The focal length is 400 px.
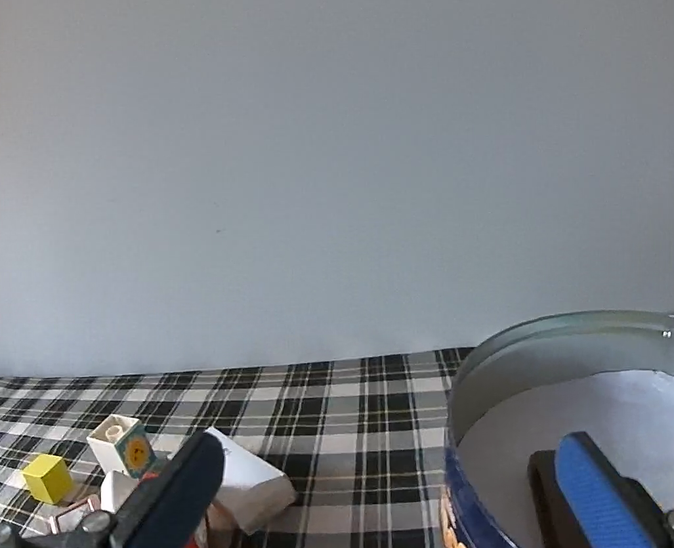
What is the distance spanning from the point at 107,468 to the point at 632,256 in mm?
513

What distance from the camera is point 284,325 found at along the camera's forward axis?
37.9 centimetres

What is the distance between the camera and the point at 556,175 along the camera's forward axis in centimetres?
32.7

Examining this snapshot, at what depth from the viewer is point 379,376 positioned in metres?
0.34

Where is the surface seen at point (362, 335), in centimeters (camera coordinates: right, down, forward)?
(2.4, 5.8, 37.6)

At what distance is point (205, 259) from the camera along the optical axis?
0.37 metres

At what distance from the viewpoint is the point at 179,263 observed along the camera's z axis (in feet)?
1.22

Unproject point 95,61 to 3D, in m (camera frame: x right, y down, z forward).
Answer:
(-0.259, -0.229, 0.324)

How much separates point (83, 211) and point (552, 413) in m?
0.47

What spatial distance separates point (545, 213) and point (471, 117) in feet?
0.37

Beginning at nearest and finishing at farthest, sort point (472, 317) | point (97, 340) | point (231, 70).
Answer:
point (231, 70) < point (472, 317) < point (97, 340)

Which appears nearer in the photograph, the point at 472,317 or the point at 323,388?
the point at 323,388

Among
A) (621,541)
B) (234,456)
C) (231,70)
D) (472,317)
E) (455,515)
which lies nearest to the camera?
(621,541)

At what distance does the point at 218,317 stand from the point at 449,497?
290 mm

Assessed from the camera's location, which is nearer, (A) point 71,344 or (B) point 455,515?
(B) point 455,515

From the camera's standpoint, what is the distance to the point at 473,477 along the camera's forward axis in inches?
7.86

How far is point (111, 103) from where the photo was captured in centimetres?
33.7

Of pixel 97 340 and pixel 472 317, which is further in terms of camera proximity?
pixel 97 340

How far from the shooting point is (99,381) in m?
0.39

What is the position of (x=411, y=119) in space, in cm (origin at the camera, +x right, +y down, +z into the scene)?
(6.1, -13.5, 32.6)

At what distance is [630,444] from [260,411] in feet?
0.92

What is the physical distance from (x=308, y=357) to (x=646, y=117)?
16.92 inches

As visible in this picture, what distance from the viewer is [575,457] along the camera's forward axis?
8.2cm
